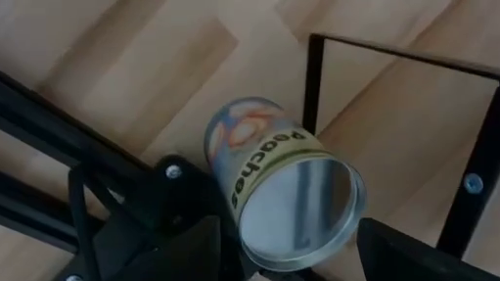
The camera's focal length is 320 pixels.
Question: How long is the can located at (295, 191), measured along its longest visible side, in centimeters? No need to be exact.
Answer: Roughly 12cm

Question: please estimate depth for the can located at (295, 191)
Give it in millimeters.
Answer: Roughly 159mm

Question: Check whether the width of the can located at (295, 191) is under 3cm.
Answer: No

